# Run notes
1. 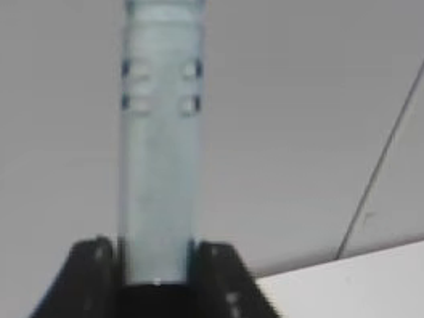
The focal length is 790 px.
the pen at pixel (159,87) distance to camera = 10.3 centimetres
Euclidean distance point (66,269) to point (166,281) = 1.4 centimetres
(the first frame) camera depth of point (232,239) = 36.1 centimetres
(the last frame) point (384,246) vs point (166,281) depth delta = 32.1 centimetres
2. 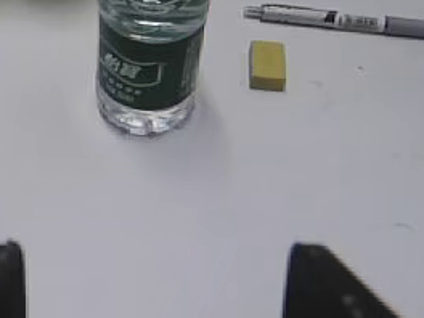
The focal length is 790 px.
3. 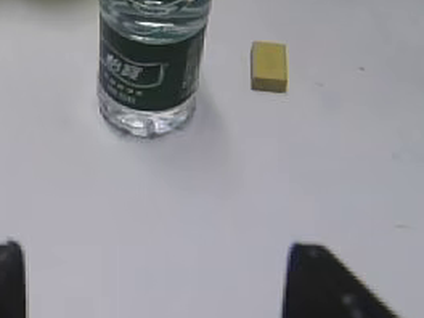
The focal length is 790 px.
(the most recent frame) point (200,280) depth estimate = 40.2 centimetres
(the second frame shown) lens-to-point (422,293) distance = 41.6 centimetres
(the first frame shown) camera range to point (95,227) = 31.0 centimetres
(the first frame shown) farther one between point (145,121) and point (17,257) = point (17,257)
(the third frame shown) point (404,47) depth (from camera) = 53.1 centimetres
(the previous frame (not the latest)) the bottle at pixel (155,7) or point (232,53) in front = the bottle at pixel (155,7)
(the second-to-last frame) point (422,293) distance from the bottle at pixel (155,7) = 19.6 centimetres
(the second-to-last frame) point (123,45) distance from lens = 39.9 centimetres
